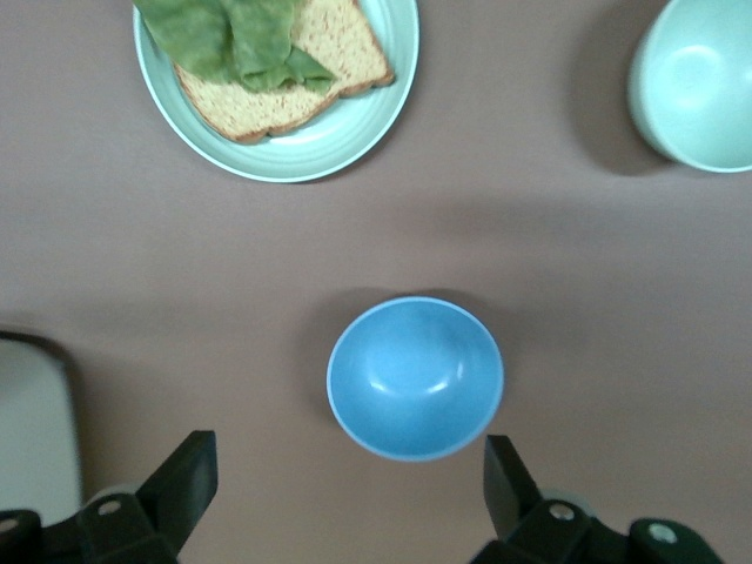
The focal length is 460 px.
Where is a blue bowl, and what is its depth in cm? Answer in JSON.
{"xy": [416, 370], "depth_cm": 39.4}
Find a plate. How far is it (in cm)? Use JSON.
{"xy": [346, 132], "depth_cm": 35.0}
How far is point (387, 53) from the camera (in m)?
0.339
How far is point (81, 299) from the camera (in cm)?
38.4
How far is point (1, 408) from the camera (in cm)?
32.0
